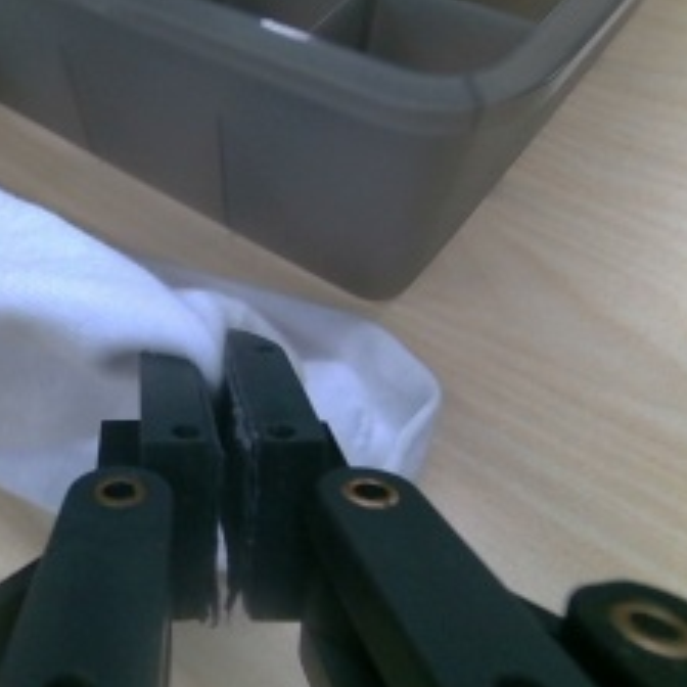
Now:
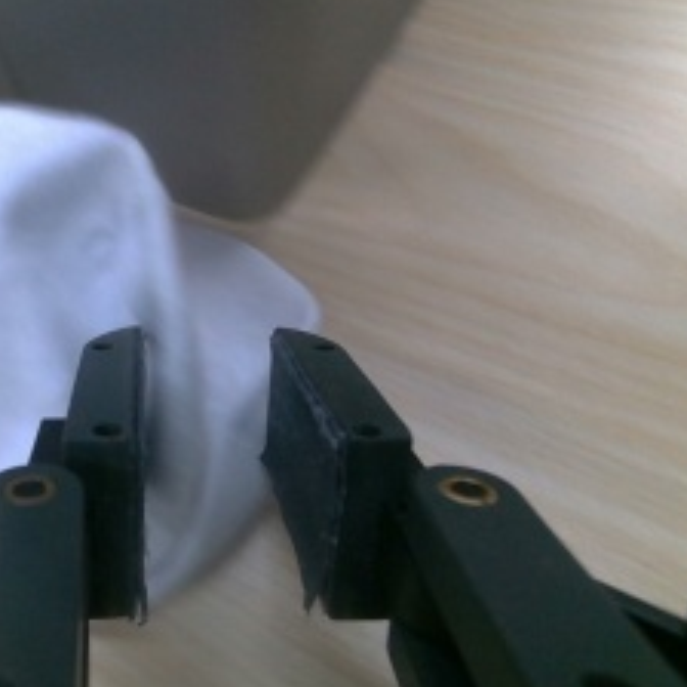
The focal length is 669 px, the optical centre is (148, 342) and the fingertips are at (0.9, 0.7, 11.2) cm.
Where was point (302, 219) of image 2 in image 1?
[416, 306]
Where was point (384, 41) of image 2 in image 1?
[491, 182]
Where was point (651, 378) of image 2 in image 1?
[658, 459]
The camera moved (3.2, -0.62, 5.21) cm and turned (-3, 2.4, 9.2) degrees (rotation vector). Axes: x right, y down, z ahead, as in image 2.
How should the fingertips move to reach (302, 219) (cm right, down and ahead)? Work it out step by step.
Same point in image 1: (416, 306)
Lens distortion: small
Without the rotation = (416, 306) rotated by (3, -2.4, -9.2) degrees = (374, 232)
Parallax in x = 374 − 302 = 72 px
Pixels from centre = 374 − 148 = 226 px
Depth = (focal length × move right − pixels from centre × move ahead) ÷ parallax = (669 × 3.2 − 226 × 5.21) ÷ 72 = (2140.8 − 1177.46) ÷ 72 = 963.34 ÷ 72 = 13.4 cm
Right of the camera = (x − centre x) × depth ÷ focal length = (302 − 148) × 13.4 ÷ 669 = 3.1 cm
Down from the camera = (y − centre y) × depth ÷ focal length = (219 − 342) × 13.4 ÷ 669 = -2.5 cm
From the fingertips = (right, down, depth) − fingertips = (3.1, -2.5, 13.4) − (0.9, 0.7, 11.2) = (2.2, -3.2, 2.2) cm
Would closing now pinch that exact spot? no
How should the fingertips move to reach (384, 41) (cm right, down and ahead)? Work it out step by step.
Same point in image 1: (491, 182)
Lens distortion: small
Without the rotation = (491, 182) rotated by (3, -2.4, -9.2) degrees = (429, 97)
Parallax in y = 97 − 41 = 56 px
Pixels from centre = 97 − 342 = -245 px
Depth = (focal length × move down − pixels from centre × move ahead) ÷ parallax = (669 × (-0.62) − (-245) × 5.21) ÷ 56 = (-414.78 − (-1276.45)) ÷ 56 = 861.67 ÷ 56 = 15.4 cm
Right of the camera = (x − centre x) × depth ÷ focal length = (384 − 148) × 15.4 ÷ 669 = 5.4 cm
Down from the camera = (y − centre y) × depth ÷ focal length = (41 − 342) × 15.4 ÷ 669 = -6.9 cm
From the fingertips = (right, down, depth) − fingertips = (5.4, -6.9, 15.4) − (0.9, 0.7, 11.2) = (4.5, -7.6, 4.2) cm
Would closing now pinch that exact spot? no
